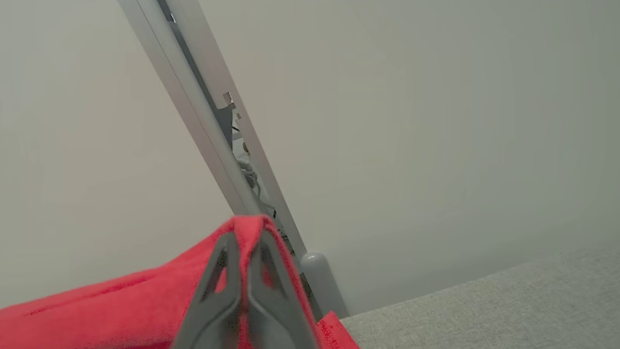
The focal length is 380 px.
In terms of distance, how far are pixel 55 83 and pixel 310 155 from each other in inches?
12.61

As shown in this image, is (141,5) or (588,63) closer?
(141,5)

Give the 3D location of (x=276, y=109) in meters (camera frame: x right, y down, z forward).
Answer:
(-0.042, -0.079, 0.467)

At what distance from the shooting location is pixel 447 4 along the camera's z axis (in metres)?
0.441

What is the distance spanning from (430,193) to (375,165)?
0.078 meters

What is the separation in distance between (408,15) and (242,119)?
21.1cm

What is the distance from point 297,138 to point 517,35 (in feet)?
0.848

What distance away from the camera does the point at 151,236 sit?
49.8cm

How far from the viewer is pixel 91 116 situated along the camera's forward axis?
0.427 metres

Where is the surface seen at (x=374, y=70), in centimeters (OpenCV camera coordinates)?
(7.0, -11.7, 46.0)

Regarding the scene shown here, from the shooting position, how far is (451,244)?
0.510 m

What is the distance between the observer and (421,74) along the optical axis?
46.8 centimetres

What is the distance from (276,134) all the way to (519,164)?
29.5 centimetres

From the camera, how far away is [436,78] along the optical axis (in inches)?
18.54

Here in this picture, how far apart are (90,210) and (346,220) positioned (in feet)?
1.145

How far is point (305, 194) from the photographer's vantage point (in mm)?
514

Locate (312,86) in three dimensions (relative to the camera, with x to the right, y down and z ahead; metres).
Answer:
(0.000, -0.103, 0.460)

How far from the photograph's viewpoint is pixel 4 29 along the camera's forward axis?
0.376 meters

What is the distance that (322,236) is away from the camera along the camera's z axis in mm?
524

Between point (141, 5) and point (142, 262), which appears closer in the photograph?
point (141, 5)
